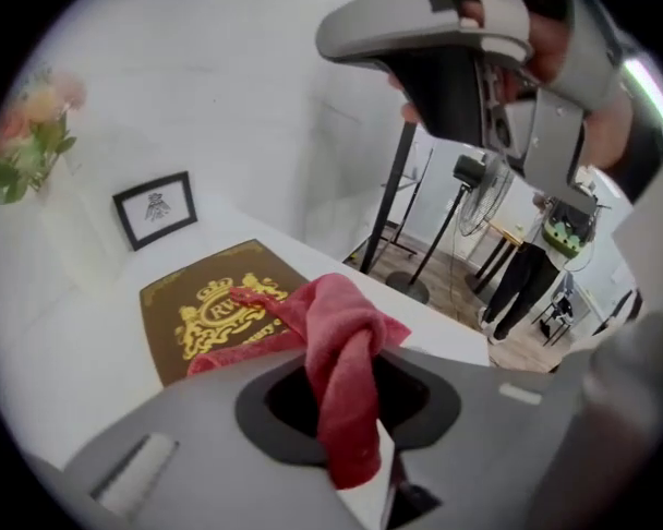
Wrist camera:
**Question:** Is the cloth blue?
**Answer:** No, it's red.

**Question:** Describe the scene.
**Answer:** A gripper holds a twisted red cloth over a white table with a flat brown item bearing a gold crest. A framed insect picture and some flowers are also on the left. In the background, a person stands in a room with a fan and other equipment.

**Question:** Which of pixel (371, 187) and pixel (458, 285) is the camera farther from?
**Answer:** pixel (458, 285)

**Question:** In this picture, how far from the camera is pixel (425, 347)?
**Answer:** about 170 millimetres

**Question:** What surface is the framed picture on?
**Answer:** It is on a white tabletop.

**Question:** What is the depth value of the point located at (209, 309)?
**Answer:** about 119 millimetres

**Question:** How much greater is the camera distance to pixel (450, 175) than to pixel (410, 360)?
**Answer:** about 1487 millimetres

